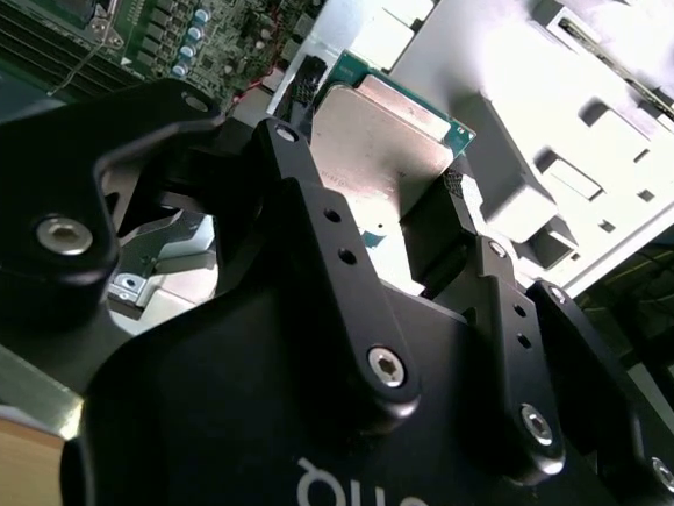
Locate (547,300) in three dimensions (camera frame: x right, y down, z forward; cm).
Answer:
(5.6, 1.3, 12.3)

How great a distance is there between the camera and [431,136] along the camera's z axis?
0.486 feet

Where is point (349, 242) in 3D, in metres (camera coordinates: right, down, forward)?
(0.002, -0.002, 0.087)

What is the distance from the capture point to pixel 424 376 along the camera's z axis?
0.270 feet

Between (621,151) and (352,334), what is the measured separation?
15.18 inches

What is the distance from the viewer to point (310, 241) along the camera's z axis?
0.082 meters

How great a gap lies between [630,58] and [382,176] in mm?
282

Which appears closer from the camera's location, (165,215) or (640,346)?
(165,215)

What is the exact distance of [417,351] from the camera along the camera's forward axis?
3.40 inches

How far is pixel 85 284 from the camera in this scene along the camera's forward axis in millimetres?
62

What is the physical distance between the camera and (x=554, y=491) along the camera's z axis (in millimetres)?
79

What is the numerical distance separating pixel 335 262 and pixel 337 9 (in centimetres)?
11.9

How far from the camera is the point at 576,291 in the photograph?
0.473 m

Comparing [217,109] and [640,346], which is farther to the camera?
[640,346]

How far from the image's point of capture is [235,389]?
0.209 ft

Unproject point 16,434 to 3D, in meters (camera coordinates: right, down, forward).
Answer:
(-0.657, 0.373, 0.933)

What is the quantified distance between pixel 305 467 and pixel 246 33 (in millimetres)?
302

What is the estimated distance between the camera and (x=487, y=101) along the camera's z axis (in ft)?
1.107

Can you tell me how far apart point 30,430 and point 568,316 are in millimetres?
1136

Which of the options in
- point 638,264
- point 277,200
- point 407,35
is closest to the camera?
point 277,200

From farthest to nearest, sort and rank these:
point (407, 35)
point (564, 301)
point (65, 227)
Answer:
point (407, 35)
point (564, 301)
point (65, 227)

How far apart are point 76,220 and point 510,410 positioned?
75 mm

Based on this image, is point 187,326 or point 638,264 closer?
point 187,326
